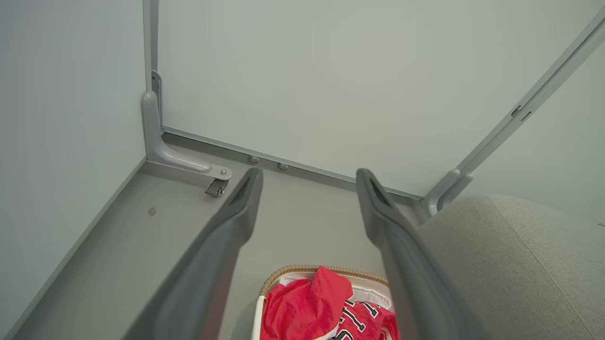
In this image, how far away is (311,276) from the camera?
0.419 m

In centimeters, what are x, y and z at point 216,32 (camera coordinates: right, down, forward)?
(-19.3, -29.1, 51.0)

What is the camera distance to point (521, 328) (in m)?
0.348

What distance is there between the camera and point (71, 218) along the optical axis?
13.56 inches

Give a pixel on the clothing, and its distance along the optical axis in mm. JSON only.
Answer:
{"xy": [307, 309], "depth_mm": 368}

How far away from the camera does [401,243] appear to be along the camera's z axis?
0.070 metres

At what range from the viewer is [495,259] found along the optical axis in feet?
1.393

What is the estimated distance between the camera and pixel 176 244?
51.2 centimetres

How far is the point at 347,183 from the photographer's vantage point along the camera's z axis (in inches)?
33.50

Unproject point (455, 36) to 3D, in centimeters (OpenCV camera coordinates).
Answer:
(35.9, -29.6, 52.6)

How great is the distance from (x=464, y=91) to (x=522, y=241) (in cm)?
39.8

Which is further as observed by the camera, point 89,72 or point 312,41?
point 312,41

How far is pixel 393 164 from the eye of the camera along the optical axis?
77.0 cm

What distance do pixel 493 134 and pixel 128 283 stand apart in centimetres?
102.7

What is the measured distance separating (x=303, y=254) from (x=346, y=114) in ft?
1.316

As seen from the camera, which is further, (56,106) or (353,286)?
(353,286)

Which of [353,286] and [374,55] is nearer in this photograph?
[353,286]

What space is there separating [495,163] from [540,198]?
0.357 meters
